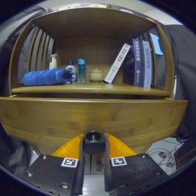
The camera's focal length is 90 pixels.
Measured in 3D, the distance from the spot at (x=34, y=86) to the rolled blue towel near (x=46, y=77) is 60 mm.
The depth of the worktop near (x=93, y=88) is 205 mm.
The spot at (x=98, y=75) appears at a camera distance of 428 mm.
Along the optical axis, the pump bottle near (x=53, y=61) is offset behind the rolled blue towel near (x=46, y=77) by 162 mm.
Of the small lidded pot near (x=95, y=73) and the drawer near (x=90, y=116), the one with the larger depth is the small lidded pot.
The spot at (x=114, y=114) lies at roughly 150 mm from the camera.
